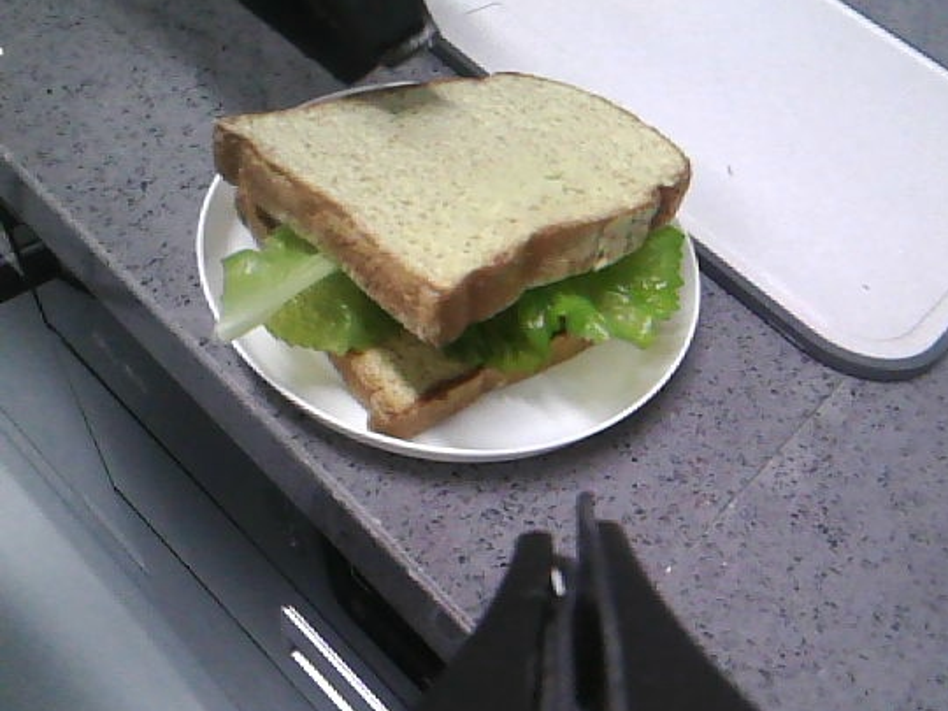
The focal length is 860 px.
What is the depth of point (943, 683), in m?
0.28
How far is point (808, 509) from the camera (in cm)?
30.8
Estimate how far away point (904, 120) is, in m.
0.46
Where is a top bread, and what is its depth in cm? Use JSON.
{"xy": [459, 193], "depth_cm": 26.9}
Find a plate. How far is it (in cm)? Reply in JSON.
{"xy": [567, 404], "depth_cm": 31.0}
